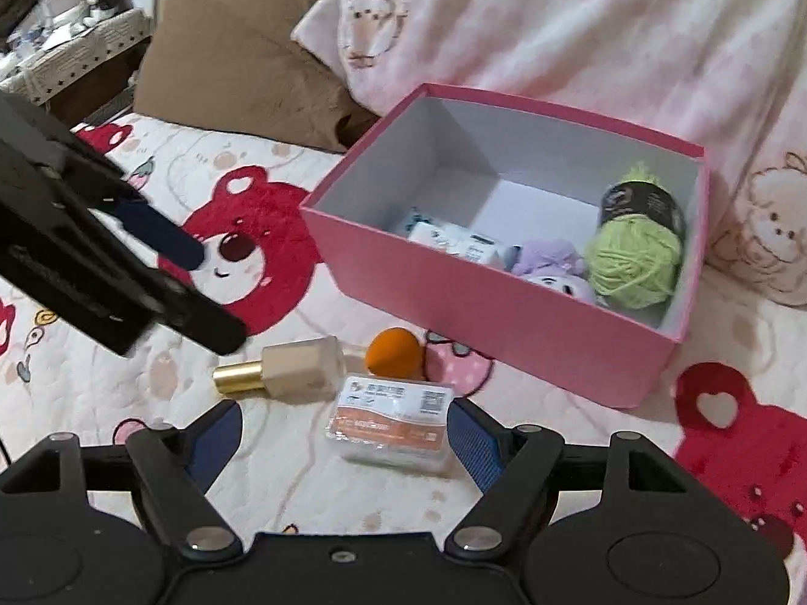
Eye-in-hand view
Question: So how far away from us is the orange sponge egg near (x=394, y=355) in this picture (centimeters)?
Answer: The camera is 33.0 centimeters from the orange sponge egg near (x=394, y=355).

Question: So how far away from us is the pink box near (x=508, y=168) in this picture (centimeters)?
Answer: The camera is 43.2 centimeters from the pink box near (x=508, y=168).

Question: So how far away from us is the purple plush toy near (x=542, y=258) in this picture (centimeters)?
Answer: The camera is 34.3 centimeters from the purple plush toy near (x=542, y=258).

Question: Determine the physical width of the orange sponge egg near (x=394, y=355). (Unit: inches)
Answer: The orange sponge egg near (x=394, y=355): about 1.7 inches.

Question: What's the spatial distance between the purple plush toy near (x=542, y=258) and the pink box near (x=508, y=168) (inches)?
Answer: Best guess: 5.4 inches.

